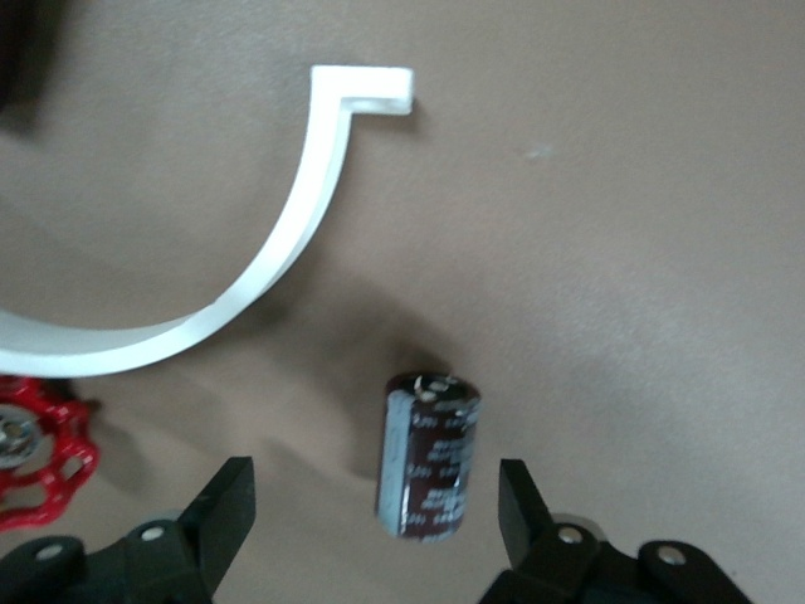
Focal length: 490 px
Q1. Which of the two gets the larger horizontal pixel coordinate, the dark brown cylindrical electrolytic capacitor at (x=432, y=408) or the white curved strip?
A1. the dark brown cylindrical electrolytic capacitor

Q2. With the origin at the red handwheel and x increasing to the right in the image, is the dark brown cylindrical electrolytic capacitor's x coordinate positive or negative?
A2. positive

